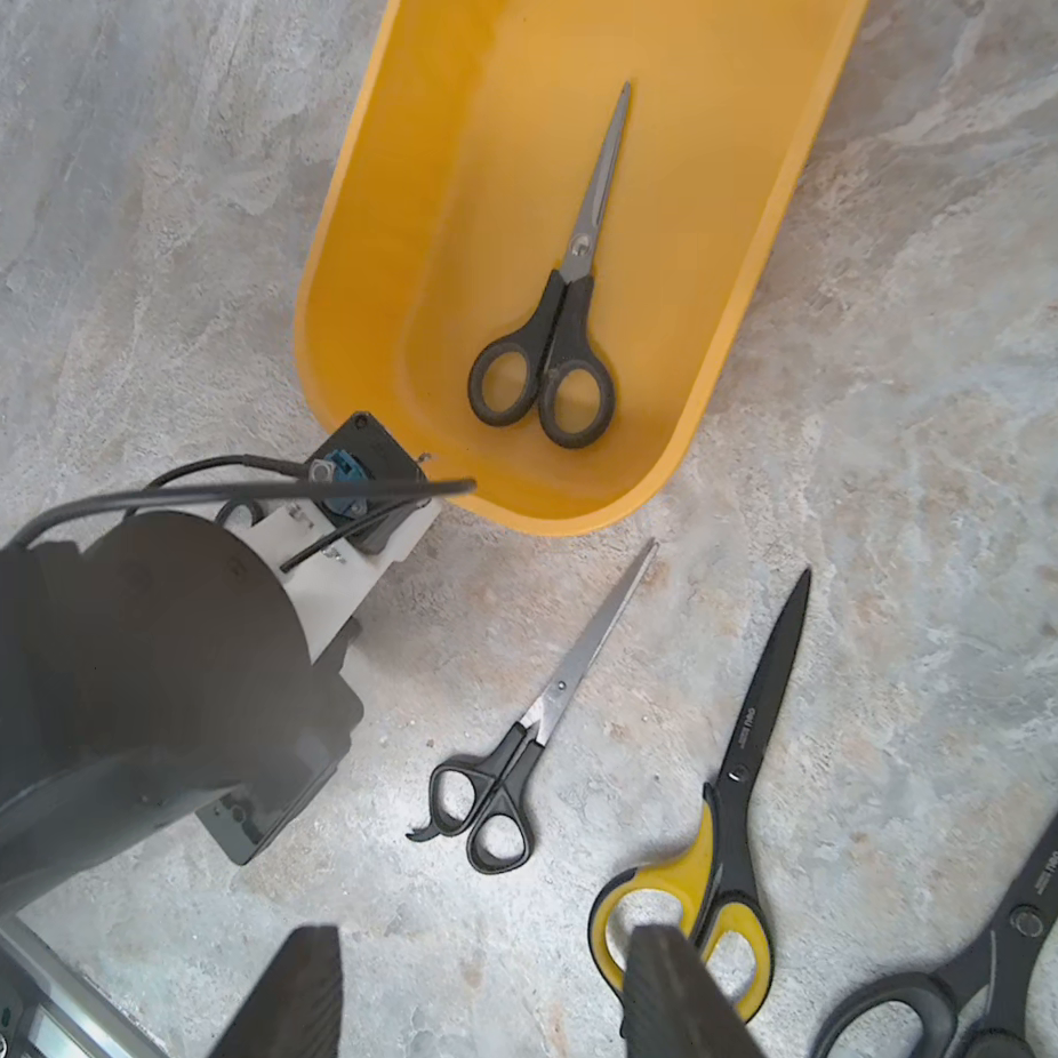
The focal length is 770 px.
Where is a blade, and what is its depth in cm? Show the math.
Pixel: (555, 696)
Edges: (538, 726), (649, 540)
Size in the image = √((649 − 538)² + (726 − 540)²) = 217 px
True size ≈ 8.9 cm
Depth = focal length × true size / size in the image = 770 × 8.9 / 217 = 31.6 cm
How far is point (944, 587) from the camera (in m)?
0.279
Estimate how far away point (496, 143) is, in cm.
35.5
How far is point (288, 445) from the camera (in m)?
0.401
